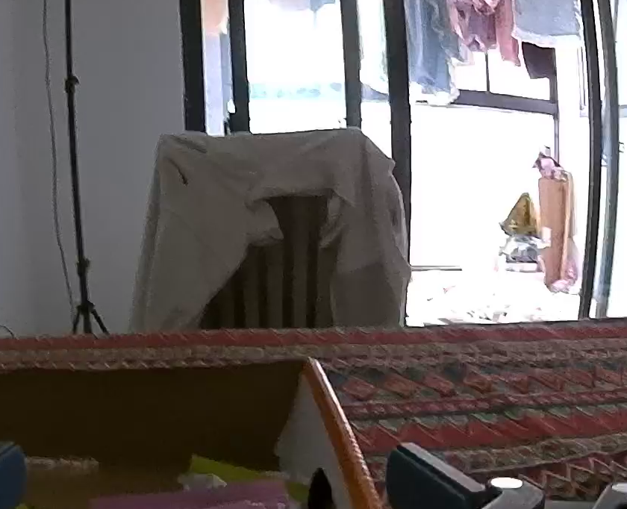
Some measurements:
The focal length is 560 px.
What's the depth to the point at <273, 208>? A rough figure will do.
Maybe 1.11m.
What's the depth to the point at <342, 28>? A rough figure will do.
Maybe 1.94m.
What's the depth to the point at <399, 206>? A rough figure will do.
Maybe 1.10m.
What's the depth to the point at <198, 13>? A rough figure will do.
Maybe 1.81m.
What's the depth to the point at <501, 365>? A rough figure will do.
Maybe 0.50m.
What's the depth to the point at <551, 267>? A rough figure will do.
Maybe 3.71m.
